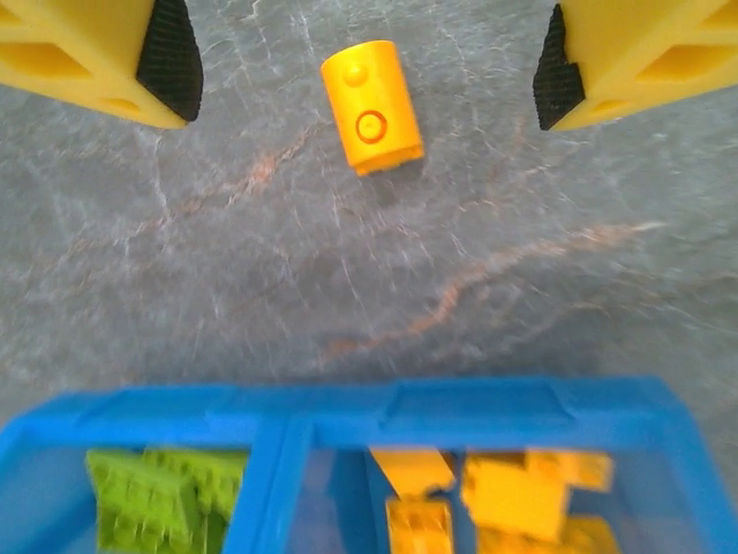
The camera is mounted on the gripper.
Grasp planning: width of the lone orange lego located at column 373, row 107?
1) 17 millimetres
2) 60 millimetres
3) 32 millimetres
3)

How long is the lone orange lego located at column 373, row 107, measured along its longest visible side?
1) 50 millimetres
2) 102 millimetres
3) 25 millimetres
1)

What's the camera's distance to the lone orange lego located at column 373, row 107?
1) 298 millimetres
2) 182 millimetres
2)

